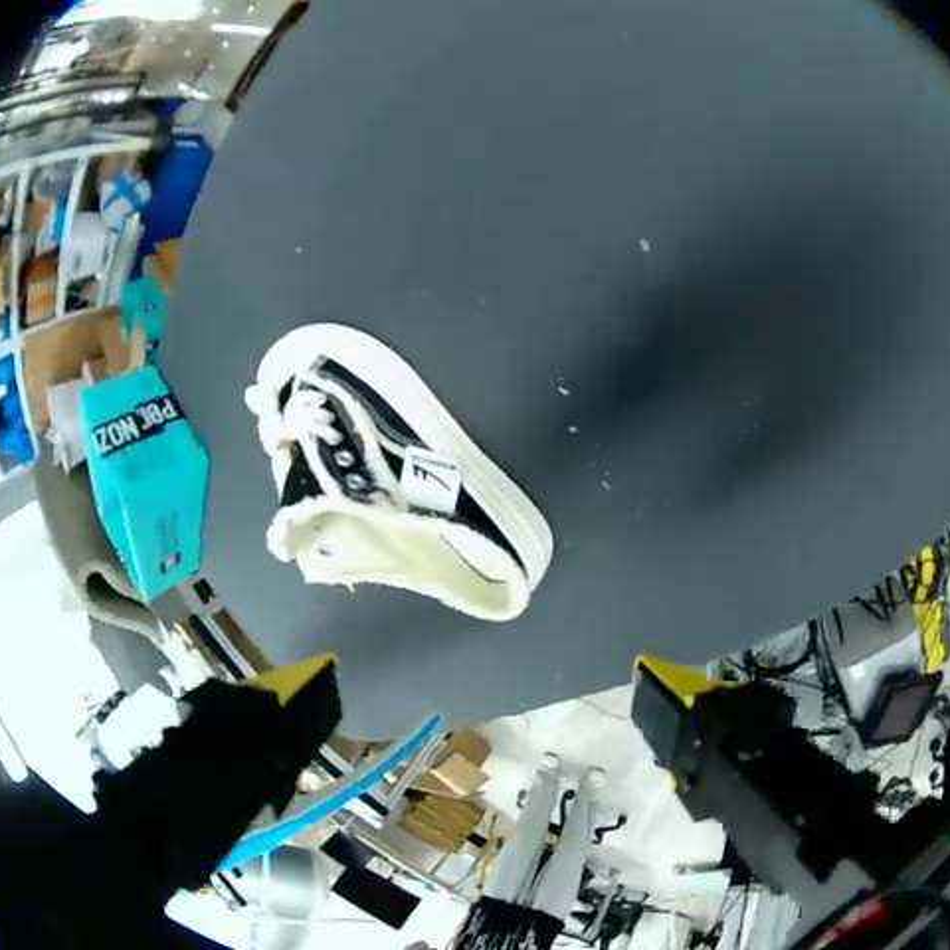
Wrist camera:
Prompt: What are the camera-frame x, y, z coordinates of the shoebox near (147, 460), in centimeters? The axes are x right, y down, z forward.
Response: (-43.1, -5.9, 40.8)

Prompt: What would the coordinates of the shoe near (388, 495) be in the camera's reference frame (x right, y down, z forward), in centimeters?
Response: (-4.9, -0.5, 21.9)

